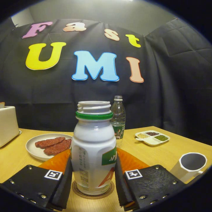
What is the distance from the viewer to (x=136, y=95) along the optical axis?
0.783m

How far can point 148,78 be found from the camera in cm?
82.2

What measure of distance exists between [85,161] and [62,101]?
0.574 m

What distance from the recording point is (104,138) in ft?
0.305

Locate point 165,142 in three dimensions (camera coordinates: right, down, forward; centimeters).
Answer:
(28.8, 19.5, 36.5)

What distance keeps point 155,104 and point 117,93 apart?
375mm

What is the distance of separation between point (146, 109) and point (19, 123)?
1044 mm

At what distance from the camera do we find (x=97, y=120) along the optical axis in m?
0.092

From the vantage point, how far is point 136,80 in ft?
2.550

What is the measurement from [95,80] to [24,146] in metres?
0.625

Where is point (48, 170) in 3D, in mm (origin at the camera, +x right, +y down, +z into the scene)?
(-51, 69, 57)

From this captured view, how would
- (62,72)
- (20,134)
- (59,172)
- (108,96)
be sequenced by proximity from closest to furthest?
1. (59,172)
2. (20,134)
3. (62,72)
4. (108,96)

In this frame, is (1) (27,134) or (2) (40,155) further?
(1) (27,134)

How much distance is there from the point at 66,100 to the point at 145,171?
0.619 m

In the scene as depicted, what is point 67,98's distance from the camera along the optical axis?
59.8 cm

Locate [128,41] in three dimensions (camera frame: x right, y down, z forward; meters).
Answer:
(0.266, -0.784, 0.785)

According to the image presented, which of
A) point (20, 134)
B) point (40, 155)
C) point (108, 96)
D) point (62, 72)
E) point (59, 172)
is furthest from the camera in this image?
point (108, 96)

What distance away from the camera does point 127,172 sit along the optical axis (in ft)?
0.219

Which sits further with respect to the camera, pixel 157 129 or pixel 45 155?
pixel 157 129

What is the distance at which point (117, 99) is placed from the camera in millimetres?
337

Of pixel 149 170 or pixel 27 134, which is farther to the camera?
pixel 27 134

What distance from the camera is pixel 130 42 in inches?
31.10
